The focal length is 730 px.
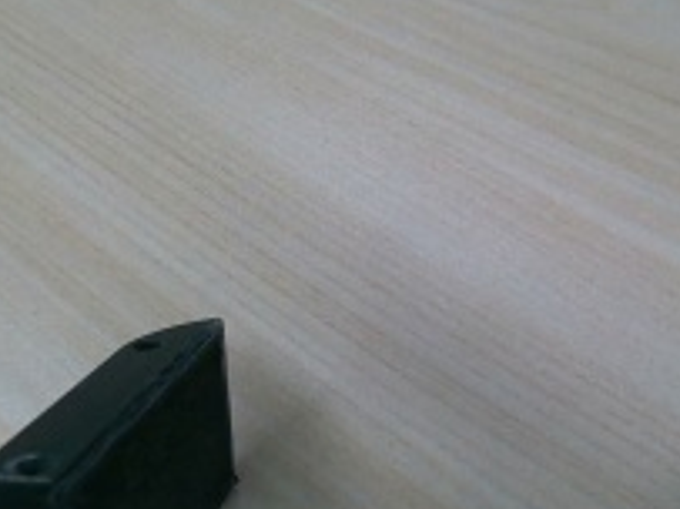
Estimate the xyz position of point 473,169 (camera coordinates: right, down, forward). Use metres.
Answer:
(0.023, -0.015, 0.125)

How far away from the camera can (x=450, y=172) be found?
126mm

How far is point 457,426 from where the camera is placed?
0.330ft

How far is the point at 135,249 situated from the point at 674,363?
3.43 inches

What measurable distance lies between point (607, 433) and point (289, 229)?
0.060 m

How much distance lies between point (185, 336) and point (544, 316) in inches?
2.12

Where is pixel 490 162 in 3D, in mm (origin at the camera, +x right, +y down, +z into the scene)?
(26, -16, 126)

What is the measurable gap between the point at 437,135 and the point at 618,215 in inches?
1.38

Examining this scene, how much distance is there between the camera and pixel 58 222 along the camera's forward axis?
0.131 m

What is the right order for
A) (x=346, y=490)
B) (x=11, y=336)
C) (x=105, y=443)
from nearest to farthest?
(x=105, y=443)
(x=346, y=490)
(x=11, y=336)

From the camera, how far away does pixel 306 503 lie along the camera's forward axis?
0.322 feet

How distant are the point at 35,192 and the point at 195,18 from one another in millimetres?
48

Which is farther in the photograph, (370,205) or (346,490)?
(370,205)

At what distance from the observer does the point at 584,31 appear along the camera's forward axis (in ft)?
0.461

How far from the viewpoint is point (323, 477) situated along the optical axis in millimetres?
100

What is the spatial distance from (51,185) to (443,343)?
7.4cm

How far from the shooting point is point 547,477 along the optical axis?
0.312 feet

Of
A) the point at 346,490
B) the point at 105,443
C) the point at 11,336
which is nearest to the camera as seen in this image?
the point at 105,443

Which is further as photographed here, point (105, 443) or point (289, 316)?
point (289, 316)

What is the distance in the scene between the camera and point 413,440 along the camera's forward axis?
101mm

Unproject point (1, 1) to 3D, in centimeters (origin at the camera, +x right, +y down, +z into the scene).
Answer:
(-6.8, -5.1, 16.4)

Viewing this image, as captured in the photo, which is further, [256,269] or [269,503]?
[256,269]

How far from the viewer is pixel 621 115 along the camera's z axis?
12.8 cm
